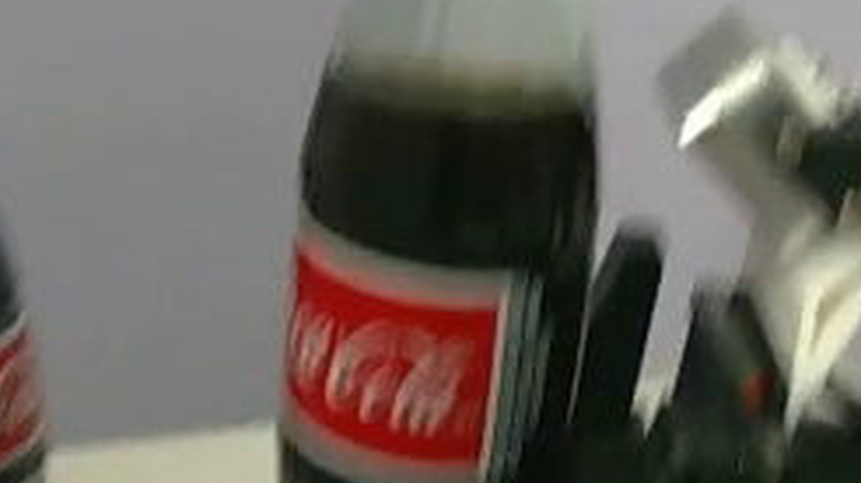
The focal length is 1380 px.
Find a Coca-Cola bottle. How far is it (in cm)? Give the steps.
Position in the image: (449, 176)
Endpoints: (312, 120), (594, 146)
Size in pixels = sqrt((594 - 312)^2 + (146 - 120)^2) = 283 px
True size ≈ 5.3 cm
Distance from the camera = focal length * true size / size in pixels = 1380 * 5.3 / 283 = 25.8 cm
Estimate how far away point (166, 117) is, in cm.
72.2
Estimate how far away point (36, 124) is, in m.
0.661
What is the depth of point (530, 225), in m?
0.256
